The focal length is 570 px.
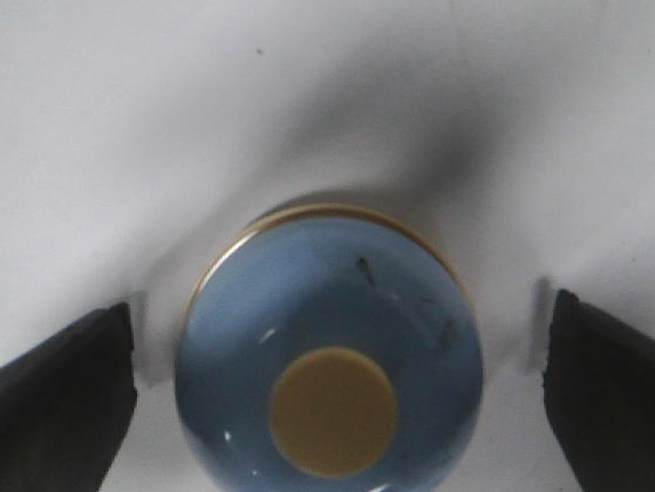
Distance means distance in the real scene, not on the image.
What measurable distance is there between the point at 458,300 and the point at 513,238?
0.031 metres

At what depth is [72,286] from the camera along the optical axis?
0.432ft

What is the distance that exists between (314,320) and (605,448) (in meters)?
0.048

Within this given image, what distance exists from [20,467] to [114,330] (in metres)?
0.031

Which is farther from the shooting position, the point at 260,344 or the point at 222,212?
the point at 222,212

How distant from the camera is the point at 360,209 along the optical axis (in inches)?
5.00

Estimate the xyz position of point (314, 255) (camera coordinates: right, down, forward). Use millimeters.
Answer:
(-2, 2, 103)

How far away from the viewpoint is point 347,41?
0.125m

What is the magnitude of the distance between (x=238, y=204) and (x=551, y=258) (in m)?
0.071

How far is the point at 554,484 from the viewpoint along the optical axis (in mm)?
132

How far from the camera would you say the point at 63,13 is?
0.126 meters

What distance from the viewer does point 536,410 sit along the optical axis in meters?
0.131

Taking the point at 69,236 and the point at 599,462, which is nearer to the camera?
the point at 599,462

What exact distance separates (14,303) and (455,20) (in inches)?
4.60

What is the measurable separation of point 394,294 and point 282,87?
56 millimetres

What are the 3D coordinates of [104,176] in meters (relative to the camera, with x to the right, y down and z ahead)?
(-0.050, -0.016, 0.129)

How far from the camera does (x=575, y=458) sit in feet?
0.311

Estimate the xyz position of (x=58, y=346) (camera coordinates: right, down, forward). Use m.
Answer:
(-0.039, 0.014, 0.086)

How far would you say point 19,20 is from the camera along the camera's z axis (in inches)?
5.00

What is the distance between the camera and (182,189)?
0.423 ft

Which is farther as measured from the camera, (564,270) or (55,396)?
(564,270)
